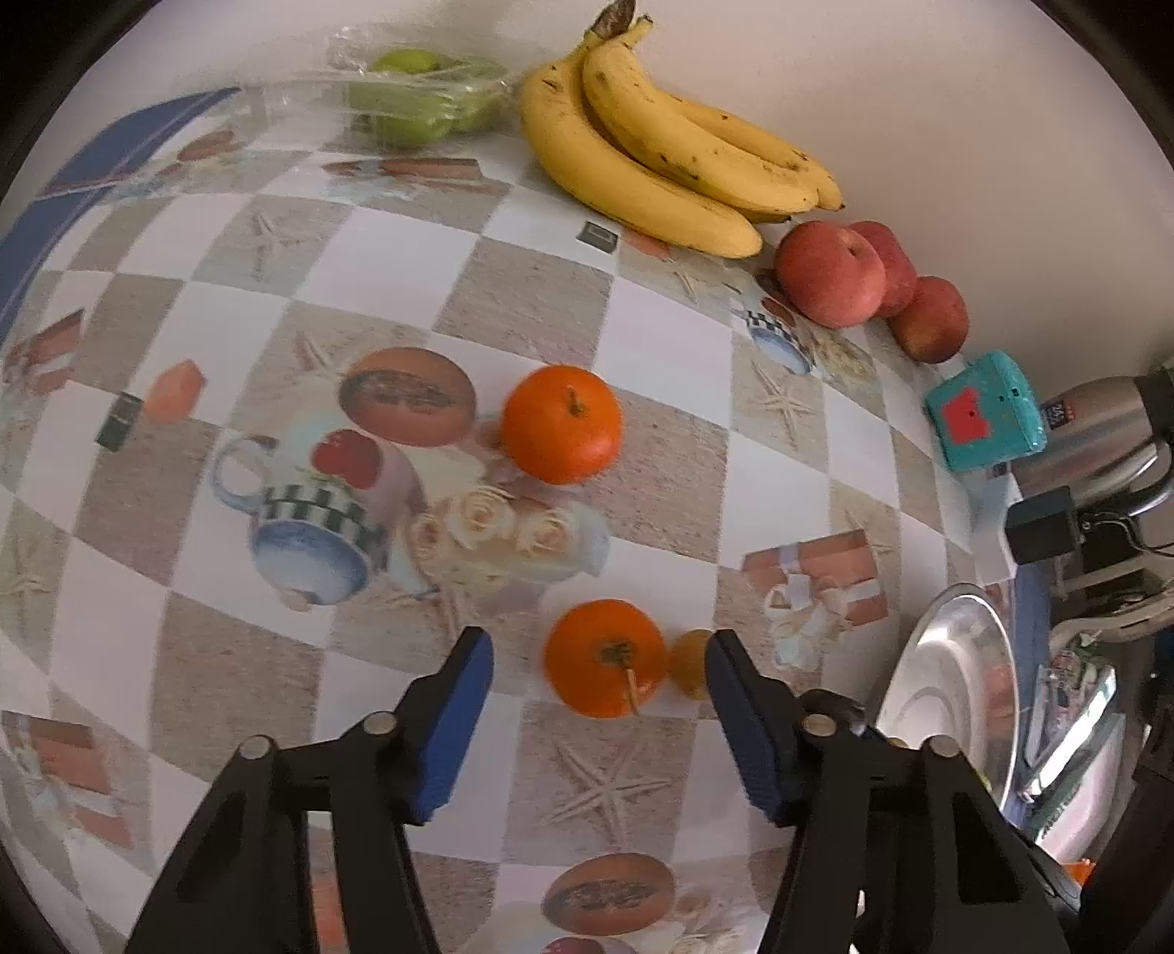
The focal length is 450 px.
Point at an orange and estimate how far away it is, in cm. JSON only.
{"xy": [605, 660], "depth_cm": 12.0}
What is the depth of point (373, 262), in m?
0.16
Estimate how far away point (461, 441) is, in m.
0.15
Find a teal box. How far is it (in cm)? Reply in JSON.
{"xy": [963, 412], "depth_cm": 25.5}
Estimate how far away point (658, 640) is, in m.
0.13
